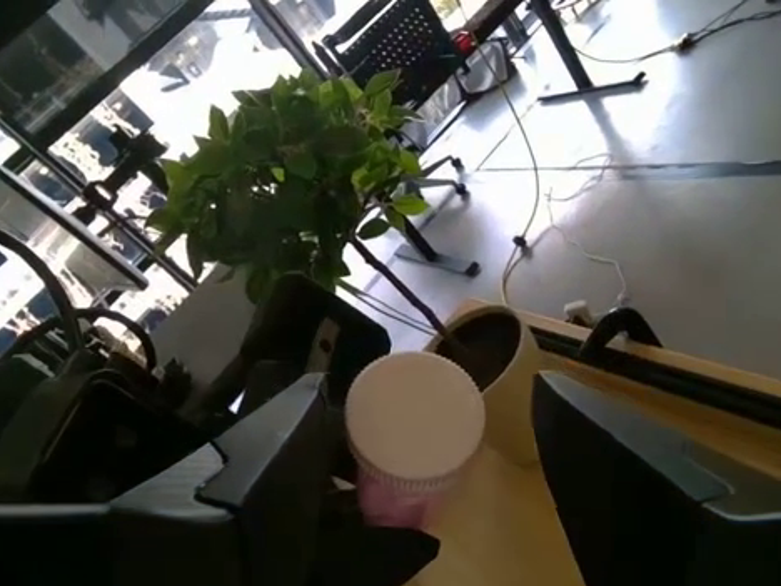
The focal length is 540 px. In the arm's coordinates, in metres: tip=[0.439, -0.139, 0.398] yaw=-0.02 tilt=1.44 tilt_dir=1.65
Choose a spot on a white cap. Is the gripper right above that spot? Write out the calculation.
White cap: at (416, 406)
Where the gripper would land: (440, 393)
Error right in the picture ≈ -0.001 m
Error up in the picture ≈ -0.009 m
Picture right, in the arm's axes = (cos(yaw), sin(yaw)) = (cos(-0.02), sin(-0.02)) = (1.000, -0.020)
Picture up, in the arm's axes = (-sin(yaw), cos(yaw)) = (0.020, 1.000)
Move = error right * picture right + error up * picture up = -0.001 * (1.000, -0.020) + (-0.009) * (0.020, 1.000) = (-0.001, -0.009) m
Target = tip + move = (0.439, -0.139) + (-0.001, -0.009) = (0.438, -0.148) m
Distance to move = sqrt((-0.001)^2 + (-0.009)^2) = 0.009 m
Lined up (within 0.02 m)? 0.009 < 0.02, so yes
